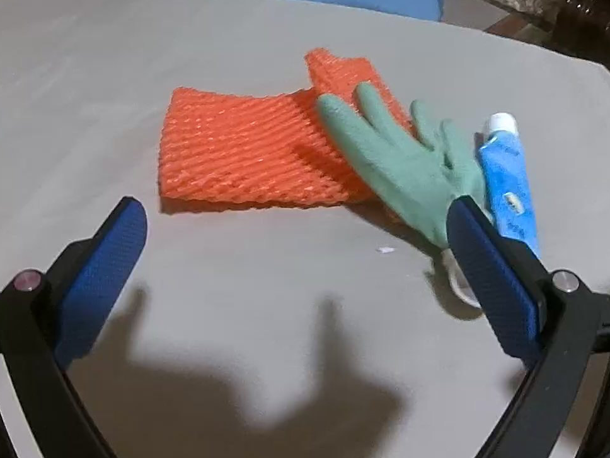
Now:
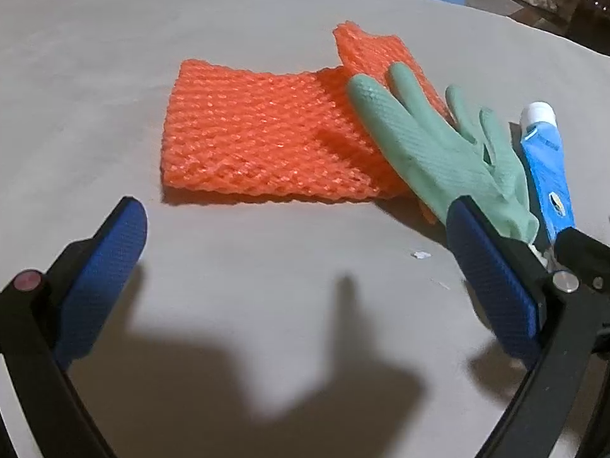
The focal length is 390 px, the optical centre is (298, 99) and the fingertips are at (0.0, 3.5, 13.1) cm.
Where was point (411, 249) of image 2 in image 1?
[377, 246]
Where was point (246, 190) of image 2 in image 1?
[231, 198]
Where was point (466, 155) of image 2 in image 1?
[423, 161]
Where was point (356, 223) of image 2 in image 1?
[329, 225]
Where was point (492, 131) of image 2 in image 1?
[452, 140]
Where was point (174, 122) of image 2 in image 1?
[169, 142]
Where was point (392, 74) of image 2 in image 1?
[358, 92]
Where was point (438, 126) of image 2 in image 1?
[398, 137]
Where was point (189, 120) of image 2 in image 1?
[181, 140]
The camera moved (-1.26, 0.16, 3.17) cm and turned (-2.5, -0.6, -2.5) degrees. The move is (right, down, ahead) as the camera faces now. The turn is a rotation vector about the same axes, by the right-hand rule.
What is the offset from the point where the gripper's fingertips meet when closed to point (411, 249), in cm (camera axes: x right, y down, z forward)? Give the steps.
In image 1: (377, 246)
Lens distortion: too large to triangulate
Depth by eye ≈ 18.5 cm
Right of the camera ≈ 5.8 cm
Down from the camera ≈ 7.8 cm
From the fingertips = (right, down, depth) - fingertips = (5.8, 7.8, 18.5) - (0.0, 3.5, 13.1) = (5.8, 4.3, 5.4) cm
Is that point where the fingertips would close? no
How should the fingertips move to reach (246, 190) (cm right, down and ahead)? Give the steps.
In image 1: (231, 198)
Lens distortion: too large to triangulate
Depth by eye ≈ 19.1 cm
Right of the camera ≈ -2.6 cm
Down from the camera ≈ 4.6 cm
From the fingertips = (right, down, depth) - fingertips = (-2.6, 4.6, 19.1) - (0.0, 3.5, 13.1) = (-2.6, 1.1, 6.0) cm
Is that point where the fingertips would close? no
